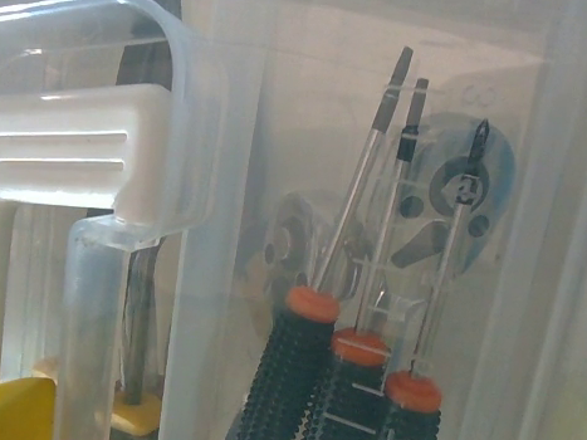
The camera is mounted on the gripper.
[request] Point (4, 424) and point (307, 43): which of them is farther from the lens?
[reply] point (307, 43)
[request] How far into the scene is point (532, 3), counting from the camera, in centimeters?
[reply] 15.6 cm
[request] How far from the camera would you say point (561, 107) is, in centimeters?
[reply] 15.3 cm
